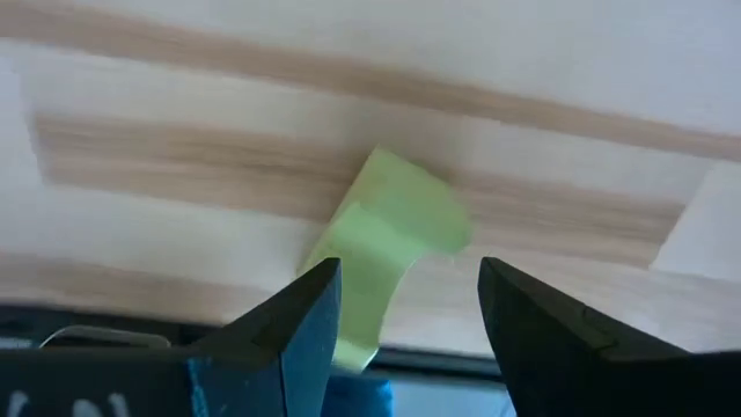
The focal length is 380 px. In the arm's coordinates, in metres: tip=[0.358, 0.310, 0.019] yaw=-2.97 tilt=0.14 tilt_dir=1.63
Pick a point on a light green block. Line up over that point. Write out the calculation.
Light green block: pixel (388, 248)
Going straight down, the gripper lands at: (409, 241)
Offset right in the image ≈ -0.007 m
Offset up in the image ≈ -0.002 m
Image right, in the arm's axes = (cos(yaw), sin(yaw)) = (cos(-2.97), sin(-2.97)) = (-0.985, -0.171)
Image up, in the arm's axes = (-sin(yaw), cos(yaw)) = (0.171, -0.985)
Move = offset right × image right + offset up × image up = -0.007 × (-0.985, -0.171) + (-0.002) × (0.171, -0.985) = (0.007, 0.003) m
New position = tip + move = (0.358, 0.310) + (0.007, 0.003) = (0.365, 0.313) m
Distance to move = √(0.007² + 0.003²) = 0.008 m
Lined up already (within 0.02 m)? 0.008 < 0.02, so yes
